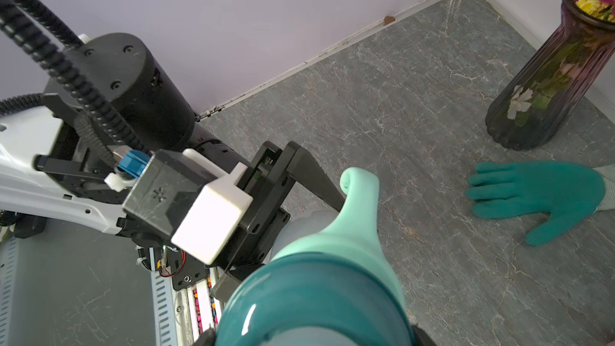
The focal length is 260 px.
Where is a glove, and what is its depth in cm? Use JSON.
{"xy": [567, 190], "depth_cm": 38.1}
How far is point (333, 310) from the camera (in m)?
0.076
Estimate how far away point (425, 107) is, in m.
0.495
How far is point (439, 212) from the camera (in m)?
0.425
